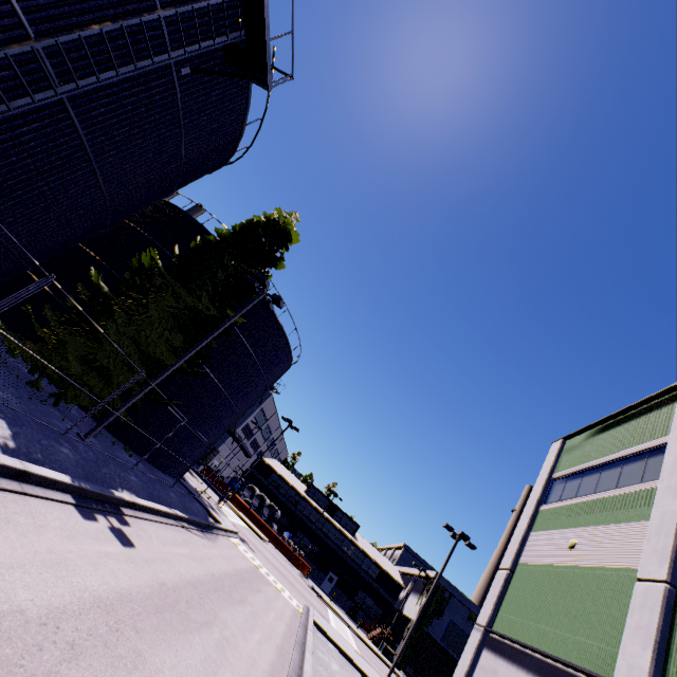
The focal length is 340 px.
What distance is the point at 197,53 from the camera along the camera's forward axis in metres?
9.99

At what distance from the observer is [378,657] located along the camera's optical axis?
35031 mm

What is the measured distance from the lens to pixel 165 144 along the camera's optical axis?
448 inches

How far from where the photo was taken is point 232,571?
608 inches

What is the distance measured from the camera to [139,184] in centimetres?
1205

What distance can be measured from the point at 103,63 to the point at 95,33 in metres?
0.76

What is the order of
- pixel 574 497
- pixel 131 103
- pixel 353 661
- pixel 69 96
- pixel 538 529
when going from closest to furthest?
pixel 69 96 < pixel 131 103 < pixel 574 497 < pixel 538 529 < pixel 353 661

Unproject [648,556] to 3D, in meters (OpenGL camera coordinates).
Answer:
(8.32, -5.85, -9.07)

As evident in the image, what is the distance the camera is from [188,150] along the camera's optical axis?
41.2 ft

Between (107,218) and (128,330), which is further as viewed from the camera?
(128,330)

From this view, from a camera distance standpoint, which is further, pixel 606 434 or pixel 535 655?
pixel 606 434

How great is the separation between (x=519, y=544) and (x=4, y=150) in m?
22.6

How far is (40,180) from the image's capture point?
9086mm

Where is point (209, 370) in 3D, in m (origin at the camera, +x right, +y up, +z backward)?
(-8.36, -2.10, -22.02)

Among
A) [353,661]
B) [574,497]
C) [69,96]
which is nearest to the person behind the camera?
[69,96]

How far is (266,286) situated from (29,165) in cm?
953

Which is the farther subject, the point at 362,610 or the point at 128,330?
the point at 362,610

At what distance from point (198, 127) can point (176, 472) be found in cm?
2134

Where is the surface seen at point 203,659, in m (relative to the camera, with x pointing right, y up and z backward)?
(-2.82, -6.71, -7.07)

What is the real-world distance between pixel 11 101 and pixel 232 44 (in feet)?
19.9

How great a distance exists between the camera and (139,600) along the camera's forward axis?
22.9 feet

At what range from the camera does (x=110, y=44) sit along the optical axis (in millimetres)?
8250

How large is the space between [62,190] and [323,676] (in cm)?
2021
